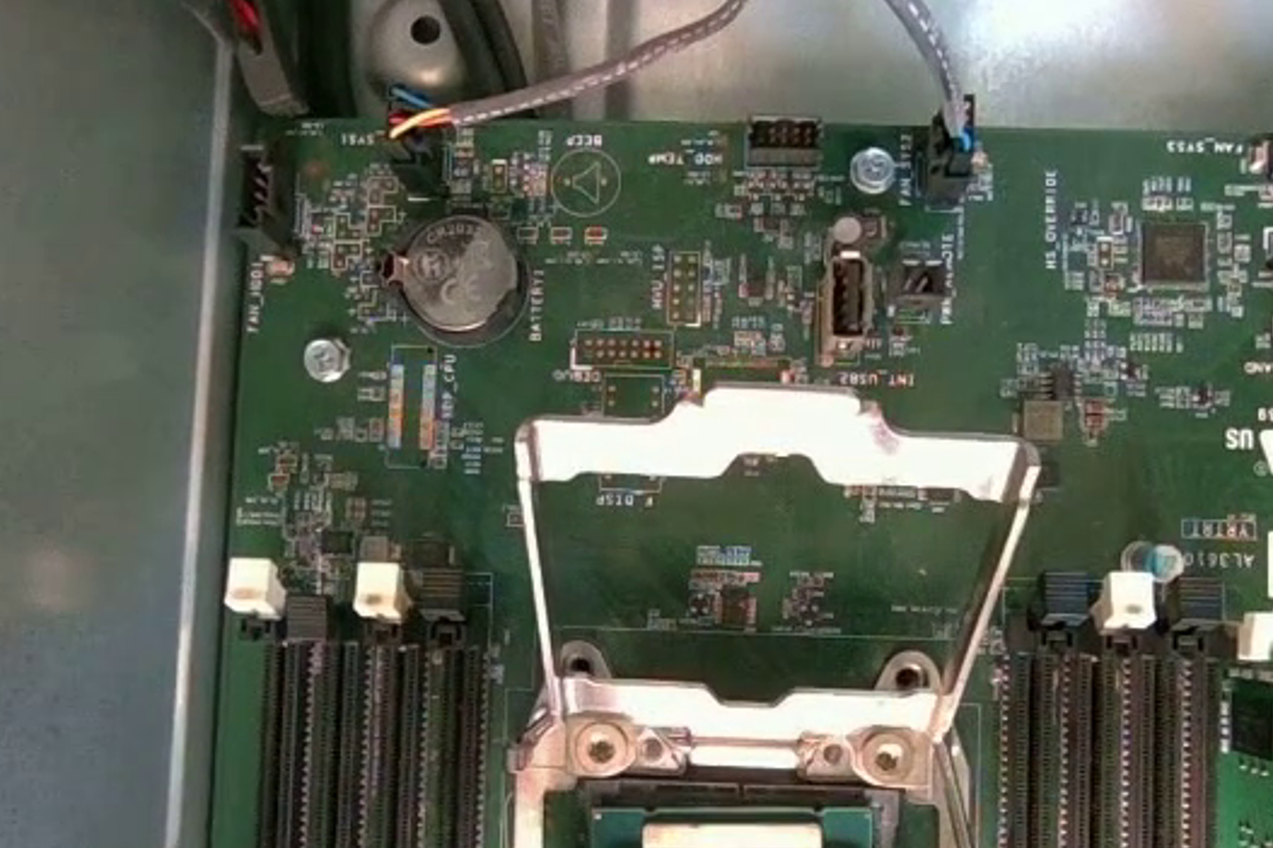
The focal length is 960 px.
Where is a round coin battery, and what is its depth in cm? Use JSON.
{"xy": [455, 281], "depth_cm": 16.2}
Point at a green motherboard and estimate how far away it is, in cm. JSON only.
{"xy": [704, 271], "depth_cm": 16.6}
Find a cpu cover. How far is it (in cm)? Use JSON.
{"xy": [605, 445], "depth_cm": 16.2}
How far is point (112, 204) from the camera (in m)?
0.136
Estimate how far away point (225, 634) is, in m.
0.163
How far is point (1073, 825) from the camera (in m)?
0.156
